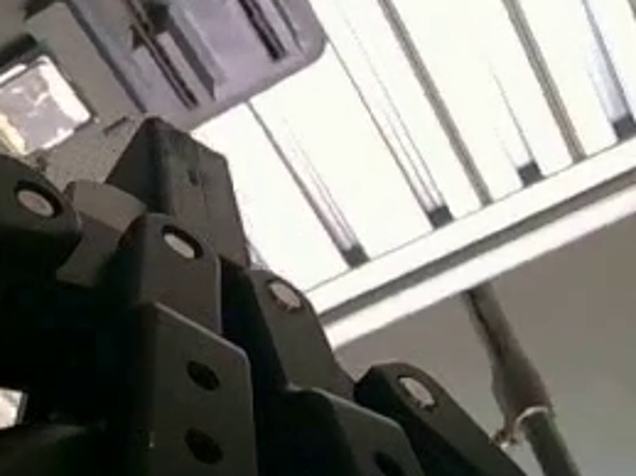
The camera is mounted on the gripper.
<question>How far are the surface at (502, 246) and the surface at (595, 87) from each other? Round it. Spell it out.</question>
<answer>eight centimetres</answer>
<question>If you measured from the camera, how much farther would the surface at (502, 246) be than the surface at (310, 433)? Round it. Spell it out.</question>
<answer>thirty-three centimetres</answer>
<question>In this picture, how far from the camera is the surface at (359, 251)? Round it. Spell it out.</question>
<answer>forty-three centimetres</answer>
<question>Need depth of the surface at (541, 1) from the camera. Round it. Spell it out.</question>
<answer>thirty-seven centimetres</answer>
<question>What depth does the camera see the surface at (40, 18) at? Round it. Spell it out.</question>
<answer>thirty-three centimetres</answer>
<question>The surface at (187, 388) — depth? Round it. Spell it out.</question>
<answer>nine centimetres</answer>
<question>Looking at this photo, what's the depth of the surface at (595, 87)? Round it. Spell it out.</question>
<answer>forty centimetres</answer>
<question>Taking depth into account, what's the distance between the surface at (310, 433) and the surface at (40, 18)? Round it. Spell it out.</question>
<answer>twenty-seven centimetres</answer>
